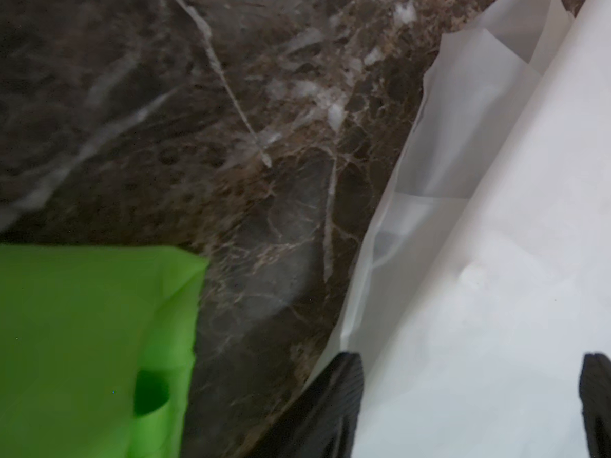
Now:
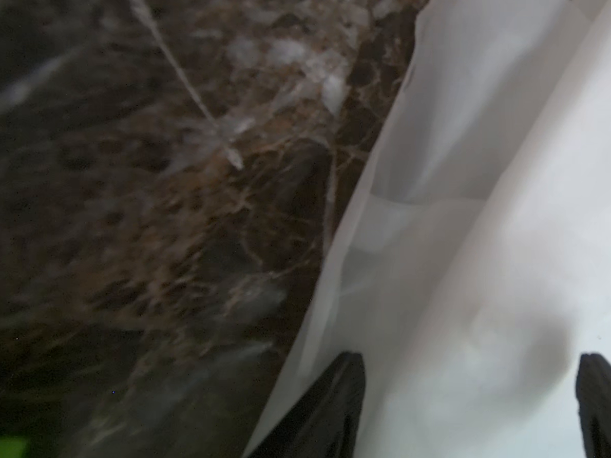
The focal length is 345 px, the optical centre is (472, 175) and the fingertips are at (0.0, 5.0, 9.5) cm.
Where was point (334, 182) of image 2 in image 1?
[334, 179]
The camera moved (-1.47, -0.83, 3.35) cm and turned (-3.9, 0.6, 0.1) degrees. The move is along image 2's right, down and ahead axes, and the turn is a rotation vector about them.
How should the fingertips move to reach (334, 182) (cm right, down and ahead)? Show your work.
Match in image 1: (334, 179)
Lens distortion: small
With the camera's turn undone = (334, 179) rotated by (3.9, -0.6, -0.1) degrees = (330, 156)
Shift in y = 156 - 182 = -26 px
Pixels from centre = 156 - 175 = -19 px
Depth = (focal length * move down - pixels from centre * move ahead) / shift = (345 * (-0.83) - (-19) * 3.35) / (-26) = (-286.35 - (-63.65)) / (-26) = -222.7 / (-26) = 8.6 cm
Right of the camera = (x - centre x) * depth / focal length = (334 - 472) * 8.6 / 345 = -3.4 cm
Down from the camera = (y - centre y) * depth / focal length = (182 - 175) * 8.6 / 345 = 0.2 cm
Offset = (right, down, depth) - fingertips = (-3.4, 0.2, 8.6) - (0.0, 5.0, 9.5) = (-3.4, -4.8, -0.9) cm
Is that point where the fingertips would close? no
